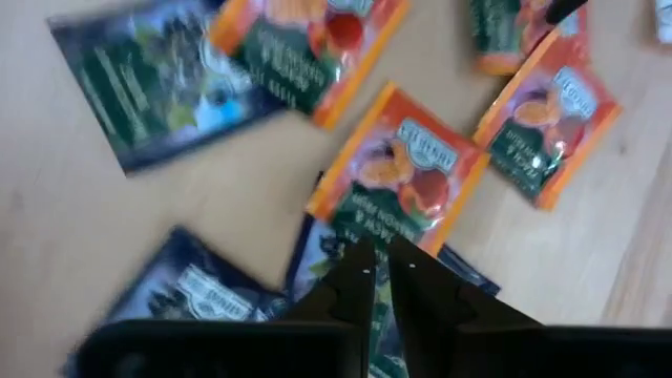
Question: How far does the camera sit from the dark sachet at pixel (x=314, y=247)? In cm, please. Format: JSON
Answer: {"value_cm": 16}

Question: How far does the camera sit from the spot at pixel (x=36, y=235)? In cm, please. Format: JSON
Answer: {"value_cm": 14}

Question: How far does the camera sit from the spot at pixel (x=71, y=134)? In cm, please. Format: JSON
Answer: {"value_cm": 14}

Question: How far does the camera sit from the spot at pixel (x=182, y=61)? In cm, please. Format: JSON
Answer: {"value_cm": 14}

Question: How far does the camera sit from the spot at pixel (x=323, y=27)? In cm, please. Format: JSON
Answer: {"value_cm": 15}

